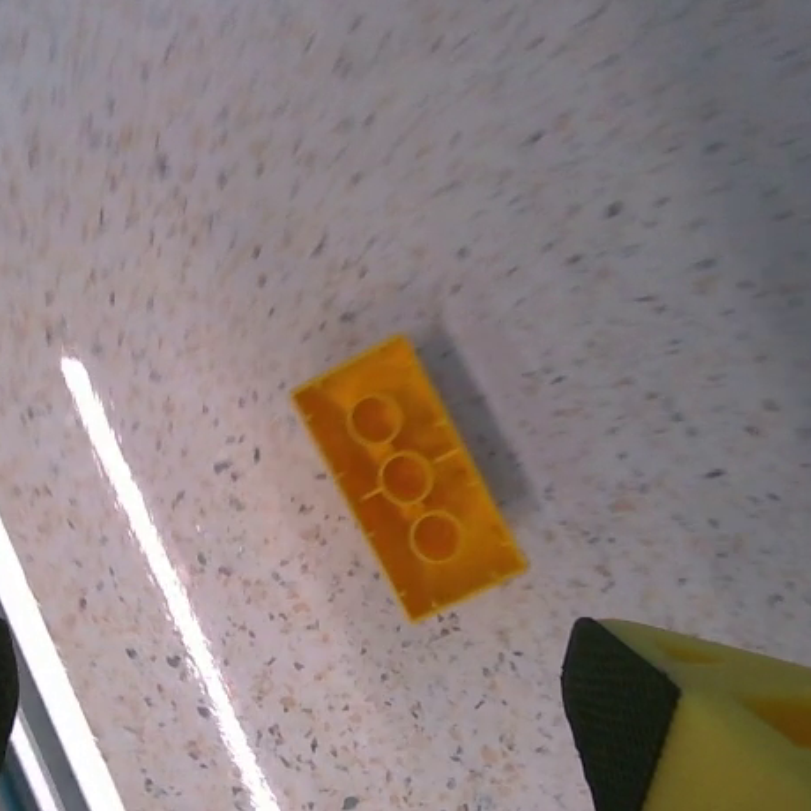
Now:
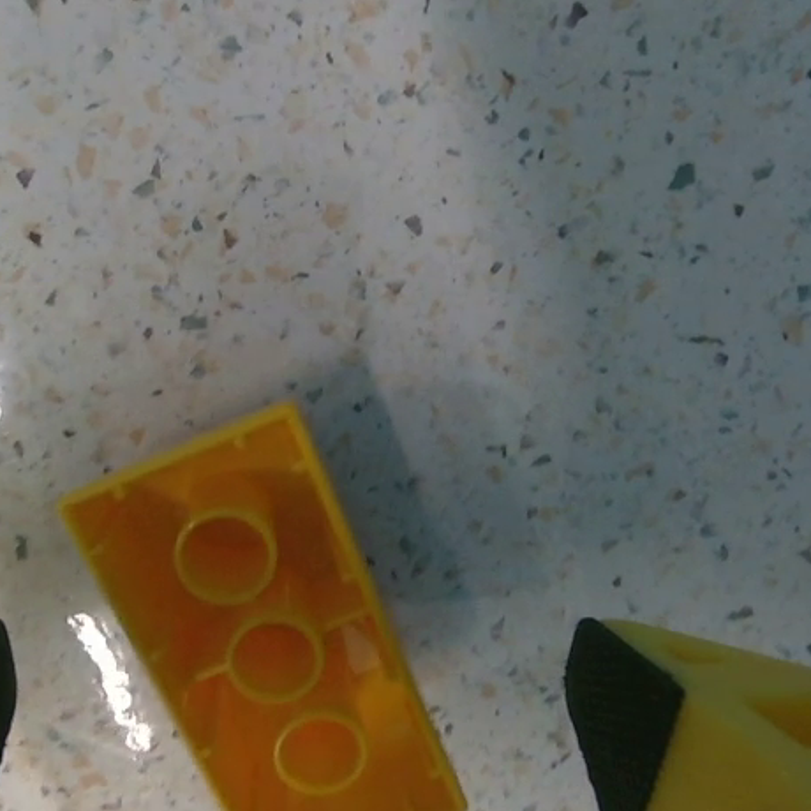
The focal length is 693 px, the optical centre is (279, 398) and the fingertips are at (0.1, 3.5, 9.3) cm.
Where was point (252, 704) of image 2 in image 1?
[397, 508]
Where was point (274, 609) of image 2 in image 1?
[404, 448]
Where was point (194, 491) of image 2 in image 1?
[357, 382]
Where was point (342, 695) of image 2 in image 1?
[446, 501]
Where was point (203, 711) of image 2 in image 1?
[370, 512]
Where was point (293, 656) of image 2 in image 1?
[416, 477]
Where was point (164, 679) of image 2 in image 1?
[347, 490]
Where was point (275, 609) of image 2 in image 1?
[405, 449]
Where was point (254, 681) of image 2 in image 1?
[396, 493]
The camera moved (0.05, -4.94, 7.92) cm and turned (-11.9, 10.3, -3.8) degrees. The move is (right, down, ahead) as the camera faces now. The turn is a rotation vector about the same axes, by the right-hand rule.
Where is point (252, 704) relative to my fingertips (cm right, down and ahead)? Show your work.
In image 1: (397, 508)
Lens distortion: small
Without the rotation = (397, 508) rotated by (11.9, -10.3, 3.8) degrees = (268, 366)
Disparity in y = 366 - 704 = -338 px
Pixels from centre = 366 - 398 = -32 px
Depth = (focal length × move down - pixels from centre × move ahead) / disparity = (693 × (-4.94) - (-32) × 7.92) / (-338) = (-3423.42 - (-253.44)) / (-338) = -3169.98 / (-338) = 9.4 cm
Right of the camera = (x - centre x) × depth / focal length = (252 - 279) × 9.4 / 693 = -0.4 cm
Down from the camera = (y - centre y) × depth / focal length = (704 - 398) × 9.4 / 693 = 4.2 cm
From the fingertips = (right, down, depth) - fingertips = (-0.4, 4.2, 9.4) - (0.1, 3.5, 9.3) = (-0.5, 0.7, 0.1) cm
Between the fingers? yes
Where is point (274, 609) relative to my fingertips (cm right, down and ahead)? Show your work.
In image 1: (404, 448)
Lens distortion: small
Without the rotation = (404, 448) rotated by (11.9, -10.3, 3.8) degrees = (279, 307)
Disparity in y = 307 - 609 = -302 px
Pixels from centre = 307 - 398 = -91 px
Depth = (focal length × move down - pixels from centre × move ahead) / disparity = (693 × (-4.94) - (-91) × 7.92) / (-302) = (-3423.42 - (-720.72)) / (-302) = -2702.7 / (-302) = 8.9 cm
Right of the camera = (x - centre x) × depth / focal length = (274 - 279) × 8.9 / 693 = -0.1 cm
Down from the camera = (y - centre y) × depth / focal length = (609 - 398) × 8.9 / 693 = 2.7 cm
From the fingertips = (right, down, depth) - fingertips = (-0.1, 2.7, 8.9) - (0.1, 3.5, 9.3) = (-0.2, -0.8, -0.4) cm
Between the fingers? yes
